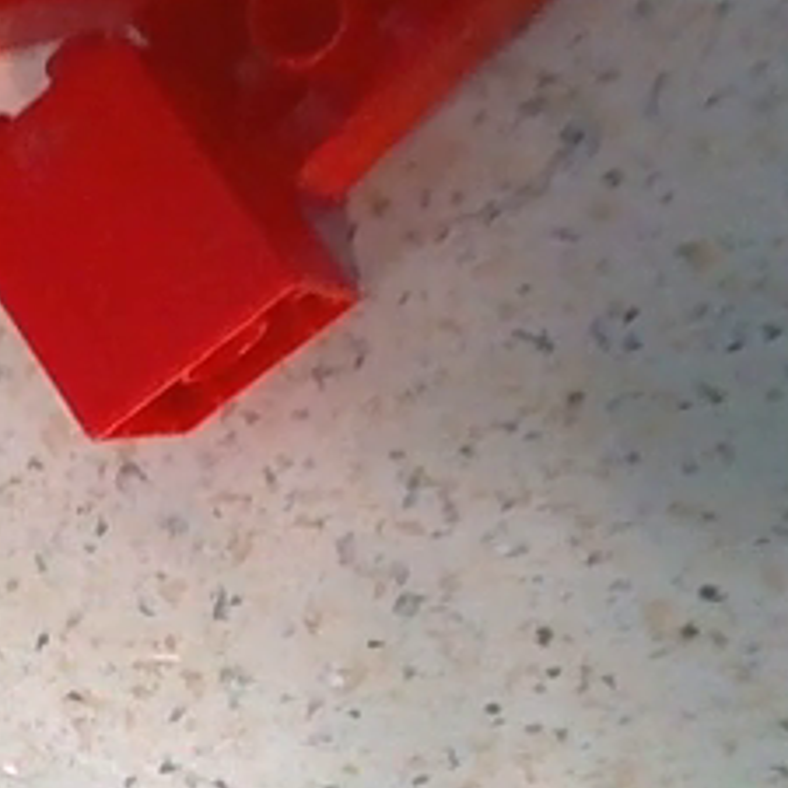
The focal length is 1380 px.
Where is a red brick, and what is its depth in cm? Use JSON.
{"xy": [152, 236], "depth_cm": 16.0}
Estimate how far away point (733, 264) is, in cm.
17.0
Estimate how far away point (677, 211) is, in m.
0.172
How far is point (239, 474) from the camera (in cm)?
18.8
